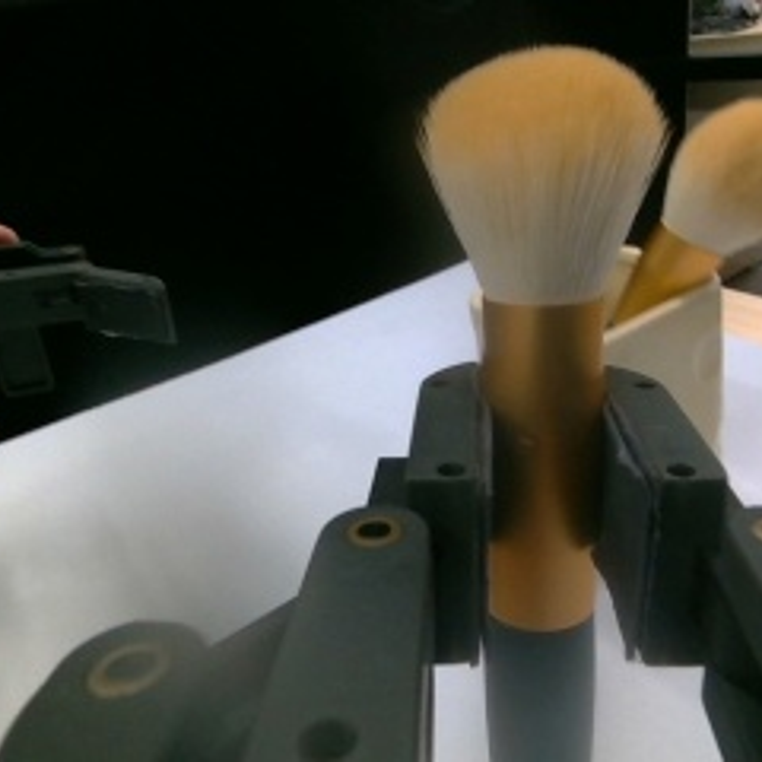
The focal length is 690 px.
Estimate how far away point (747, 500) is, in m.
0.309
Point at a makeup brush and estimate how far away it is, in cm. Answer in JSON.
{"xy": [744, 169], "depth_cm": 22.2}
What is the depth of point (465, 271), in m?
0.635
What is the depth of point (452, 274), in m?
0.634
